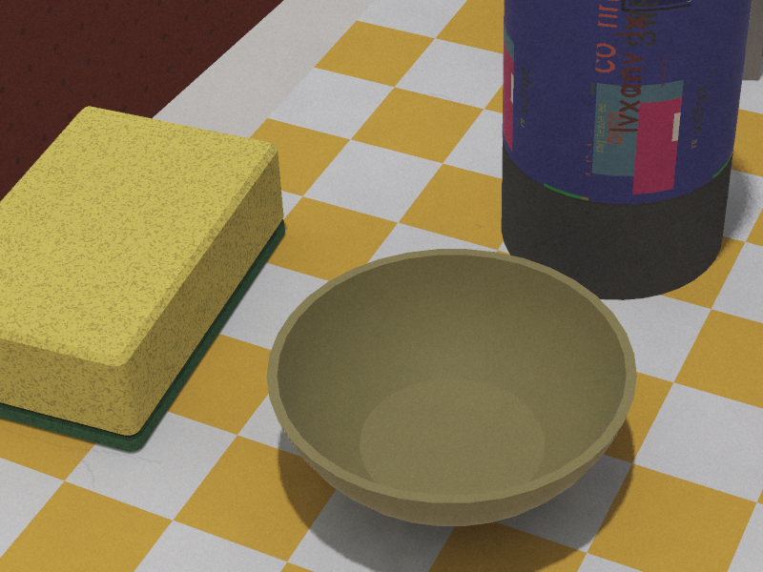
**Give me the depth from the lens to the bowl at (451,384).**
52.7 cm.

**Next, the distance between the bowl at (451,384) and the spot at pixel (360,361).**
Just about 2.9 cm.

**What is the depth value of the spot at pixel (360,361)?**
It's about 52.3 cm away.

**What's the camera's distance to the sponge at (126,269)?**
Approximately 52.1 cm.

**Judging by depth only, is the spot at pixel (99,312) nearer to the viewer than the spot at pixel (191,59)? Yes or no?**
yes

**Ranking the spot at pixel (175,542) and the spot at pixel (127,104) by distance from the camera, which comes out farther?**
I'd go with the spot at pixel (127,104).

